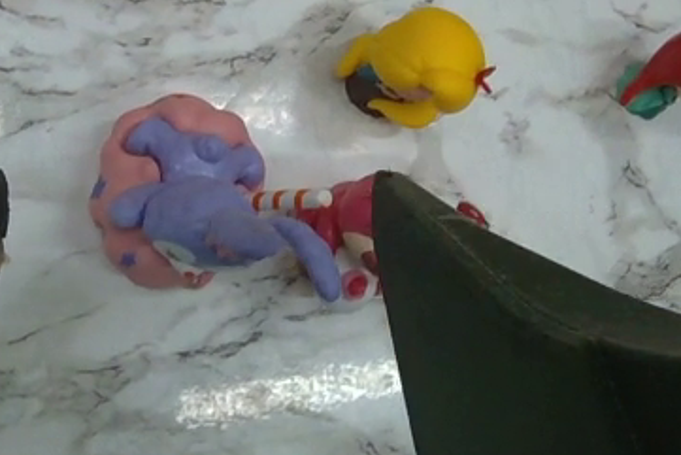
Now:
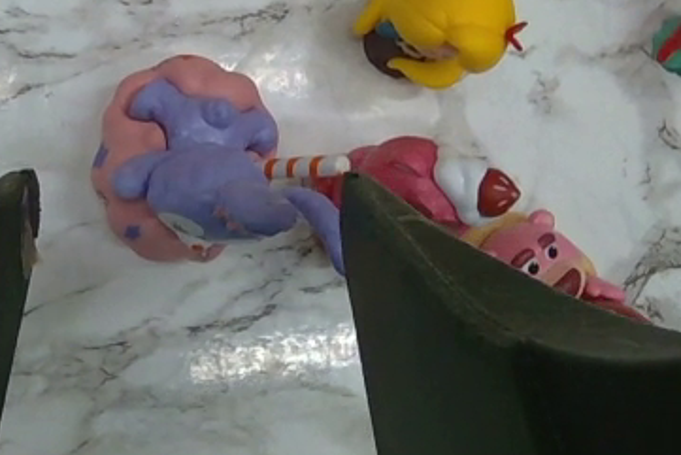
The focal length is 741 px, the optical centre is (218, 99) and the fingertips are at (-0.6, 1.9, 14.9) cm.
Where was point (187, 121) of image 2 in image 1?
[180, 156]
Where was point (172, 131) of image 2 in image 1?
[166, 164]
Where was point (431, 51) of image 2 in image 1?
[407, 93]
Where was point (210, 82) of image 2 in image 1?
[202, 119]
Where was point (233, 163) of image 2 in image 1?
[223, 195]
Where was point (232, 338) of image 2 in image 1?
[220, 364]
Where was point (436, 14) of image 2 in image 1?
[413, 58]
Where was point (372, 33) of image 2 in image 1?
[353, 75]
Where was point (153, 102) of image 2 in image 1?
[149, 138]
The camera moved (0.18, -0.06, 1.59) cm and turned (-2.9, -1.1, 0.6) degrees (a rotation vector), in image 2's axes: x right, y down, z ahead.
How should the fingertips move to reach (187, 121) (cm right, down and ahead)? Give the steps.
In image 1: (180, 156)
Lens distortion: small
Corrected for the turn = (180, 156) rotated by (2.9, 1.1, -0.6) degrees = (195, 119)
Parallax in x = 195 - 187 = 8 px, too small to triangulate
Estimated depth ~ 21.4 cm
Right of the camera = (x - centre x) * depth / focal length = (187 - 218) * 21.4 / 741 = -0.9 cm
Down from the camera = (y - centre y) * depth / focal length = (121 - 99) * 21.4 / 741 = 0.6 cm
From the fingertips = (right, down, depth) - fingertips = (-0.9, 0.6, 21.4) - (-0.6, 1.9, 14.9) = (-0.3, -1.3, 6.5) cm
Between the fingers? no
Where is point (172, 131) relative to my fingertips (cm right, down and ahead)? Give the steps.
In image 1: (166, 164)
Lens distortion: small
Corrected for the turn = (166, 164) rotated by (2.9, 1.1, -0.6) degrees = (181, 127)
Parallax in x = 181 - 172 = 9 px, too small to triangulate
Estimated depth ~ 21.2 cm
Right of the camera = (x - centre x) * depth / focal length = (172 - 218) * 21.2 / 741 = -1.3 cm
Down from the camera = (y - centre y) * depth / focal length = (131 - 99) * 21.2 / 741 = 0.9 cm
From the fingertips = (right, down, depth) - fingertips = (-1.3, 0.9, 21.2) - (-0.6, 1.9, 14.9) = (-0.7, -1.0, 6.3) cm
Between the fingers? no
